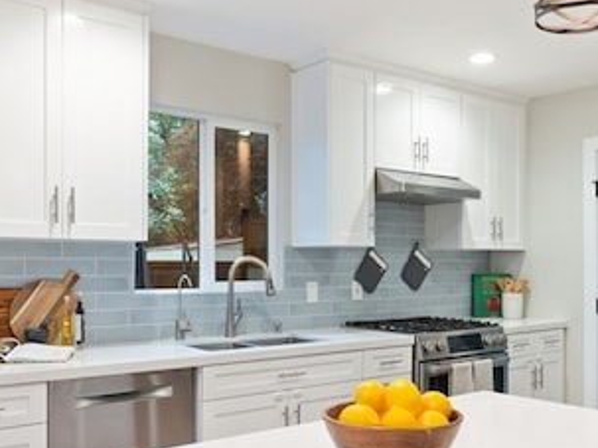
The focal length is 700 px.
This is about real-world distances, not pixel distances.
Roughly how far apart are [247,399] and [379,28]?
1917mm

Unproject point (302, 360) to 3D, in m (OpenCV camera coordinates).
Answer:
(0.02, 0.64, 3.23)

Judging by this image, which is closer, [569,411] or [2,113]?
[569,411]

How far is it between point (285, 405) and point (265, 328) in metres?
0.79

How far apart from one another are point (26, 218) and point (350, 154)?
1.81m

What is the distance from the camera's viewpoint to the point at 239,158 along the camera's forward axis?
4011mm

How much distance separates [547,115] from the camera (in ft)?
16.0

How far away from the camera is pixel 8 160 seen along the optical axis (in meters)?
2.80

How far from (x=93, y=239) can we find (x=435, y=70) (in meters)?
2.32

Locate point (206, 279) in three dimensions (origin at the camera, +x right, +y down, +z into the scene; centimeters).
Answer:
(-50, 30, 378)

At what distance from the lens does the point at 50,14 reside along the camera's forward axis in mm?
2946

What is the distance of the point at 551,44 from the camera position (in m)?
3.79

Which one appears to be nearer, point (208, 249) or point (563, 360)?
point (208, 249)

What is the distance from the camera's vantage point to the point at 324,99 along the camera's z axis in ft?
12.8

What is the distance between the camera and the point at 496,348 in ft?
13.3

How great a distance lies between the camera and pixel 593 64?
4147 millimetres

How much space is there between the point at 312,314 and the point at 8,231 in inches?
74.3

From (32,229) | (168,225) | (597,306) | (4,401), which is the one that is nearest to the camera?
(4,401)

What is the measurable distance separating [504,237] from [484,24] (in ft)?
5.64

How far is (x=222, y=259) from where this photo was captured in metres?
3.87

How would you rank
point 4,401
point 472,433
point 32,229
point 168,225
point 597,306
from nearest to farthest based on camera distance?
point 472,433, point 4,401, point 32,229, point 168,225, point 597,306

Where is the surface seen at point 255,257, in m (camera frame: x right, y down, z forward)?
(-0.24, 0.19, 3.95)

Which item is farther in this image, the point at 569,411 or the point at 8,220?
the point at 8,220
